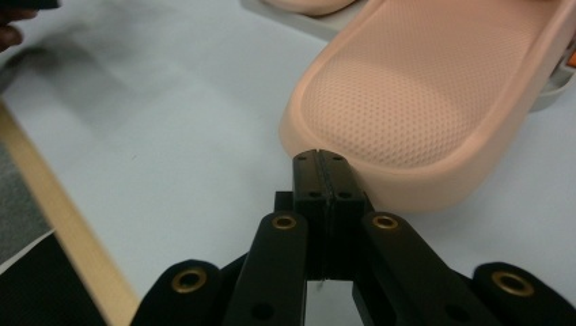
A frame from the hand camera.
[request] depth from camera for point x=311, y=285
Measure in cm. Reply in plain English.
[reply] Point x=311, y=285 is at a depth of 12 centimetres.
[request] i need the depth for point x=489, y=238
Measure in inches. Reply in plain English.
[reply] Point x=489, y=238 appears at a camera distance of 5 inches.
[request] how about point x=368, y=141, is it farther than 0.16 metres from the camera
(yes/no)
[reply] No
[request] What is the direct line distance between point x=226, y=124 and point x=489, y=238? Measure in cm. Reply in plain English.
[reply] Straight-line distance, point x=226, y=124 to point x=489, y=238: 15 centimetres.
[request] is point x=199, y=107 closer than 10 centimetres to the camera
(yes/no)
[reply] No
